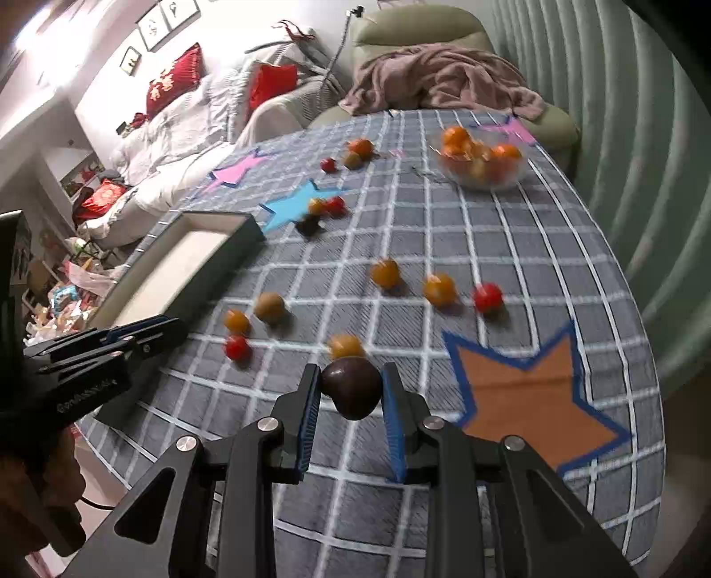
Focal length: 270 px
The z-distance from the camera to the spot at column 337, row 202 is 29 cm.
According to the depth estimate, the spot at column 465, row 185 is 27 cm from the camera.
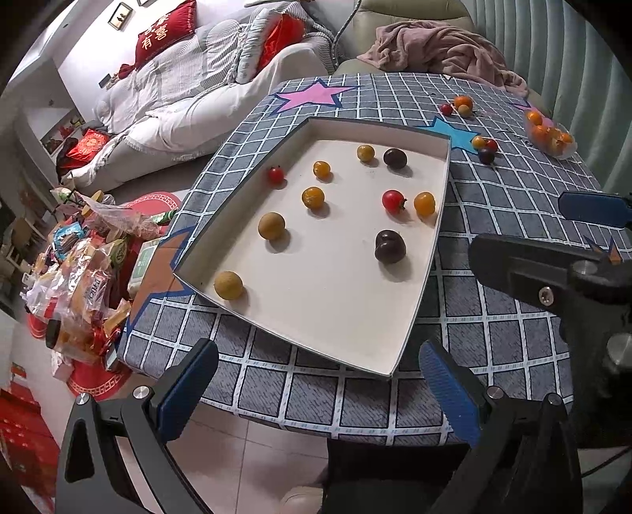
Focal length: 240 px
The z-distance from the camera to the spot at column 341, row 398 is 16 cm.
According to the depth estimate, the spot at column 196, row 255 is 22 cm from the camera.
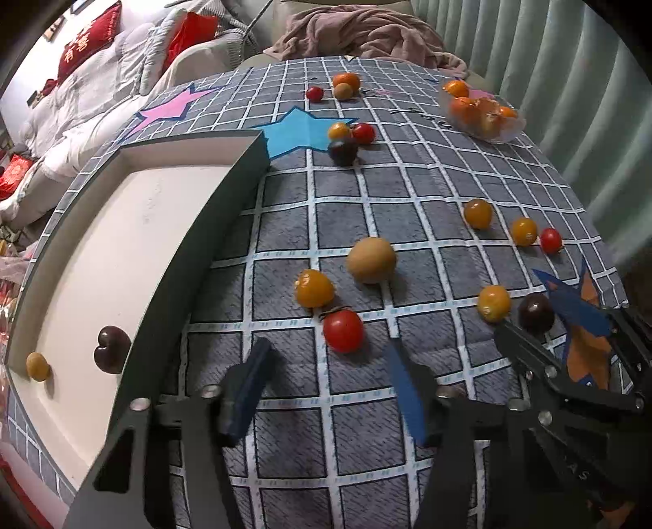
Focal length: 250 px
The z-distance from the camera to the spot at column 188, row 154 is 19 cm.
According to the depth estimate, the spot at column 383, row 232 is 16 cm from the camera.
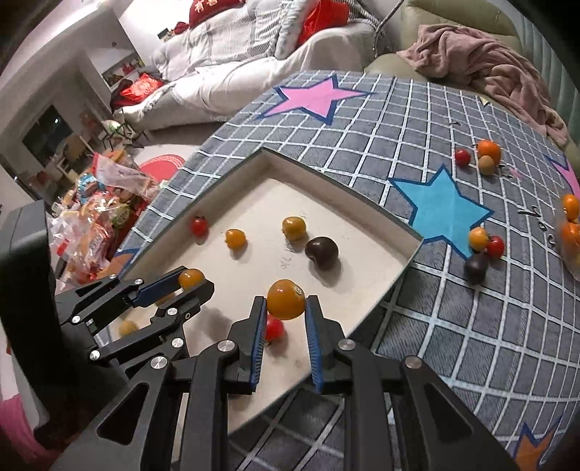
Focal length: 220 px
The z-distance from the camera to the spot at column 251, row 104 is 40 cm.
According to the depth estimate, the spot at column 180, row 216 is 24 cm from the camera.
